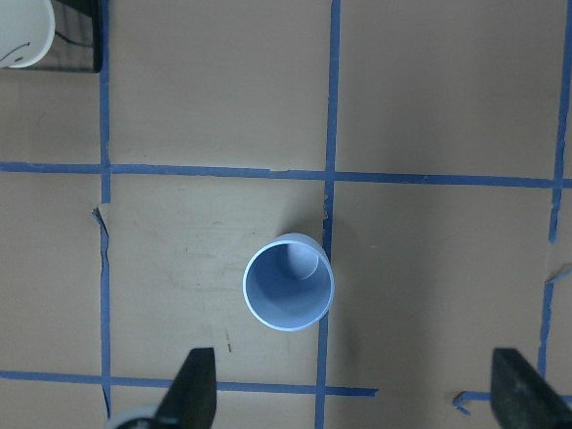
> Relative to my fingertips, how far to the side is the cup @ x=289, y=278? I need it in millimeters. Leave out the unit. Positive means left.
43
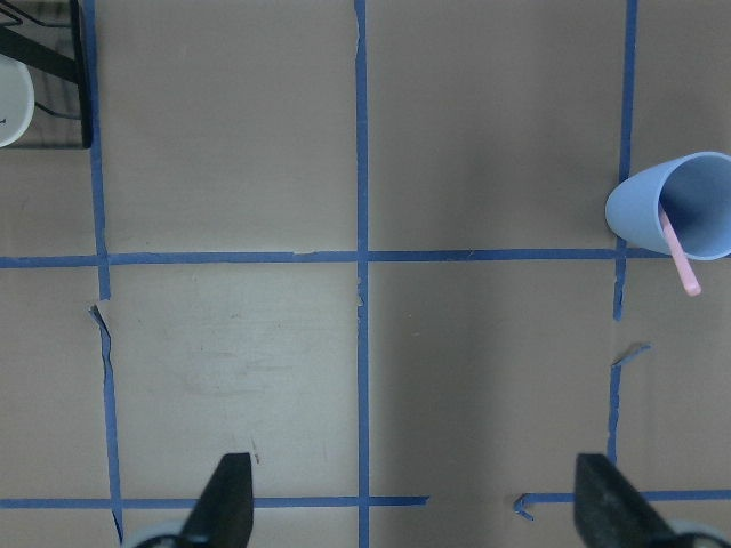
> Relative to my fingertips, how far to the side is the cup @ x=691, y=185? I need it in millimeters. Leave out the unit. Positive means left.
-252
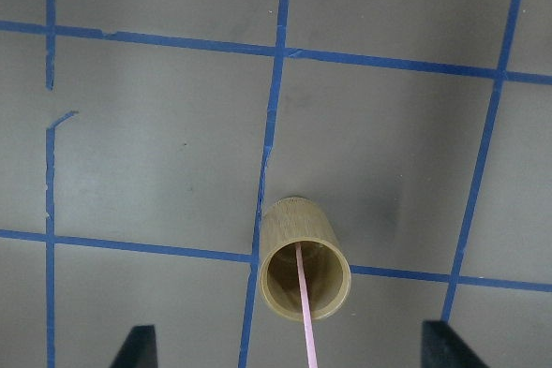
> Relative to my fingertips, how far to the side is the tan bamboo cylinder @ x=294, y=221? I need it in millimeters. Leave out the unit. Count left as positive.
-26
